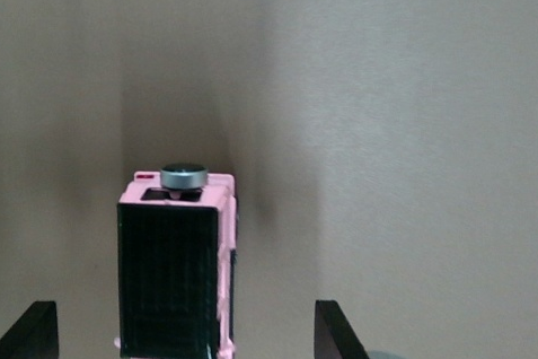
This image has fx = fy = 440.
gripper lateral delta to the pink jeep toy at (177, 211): 0.003 meters to the left
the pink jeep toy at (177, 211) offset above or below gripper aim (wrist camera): 0.038 meters up
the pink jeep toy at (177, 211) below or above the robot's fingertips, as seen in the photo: above
